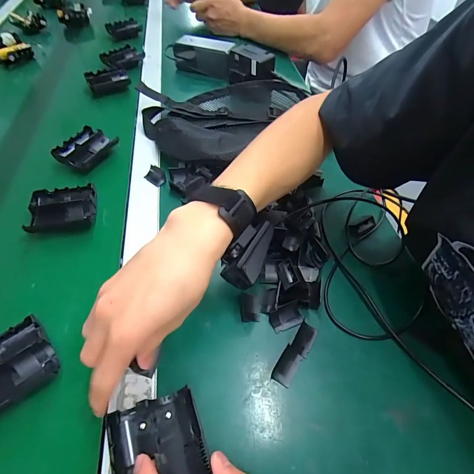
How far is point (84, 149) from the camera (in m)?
0.485
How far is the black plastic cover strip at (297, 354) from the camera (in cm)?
30.2
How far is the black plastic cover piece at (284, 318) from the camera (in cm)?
31.9
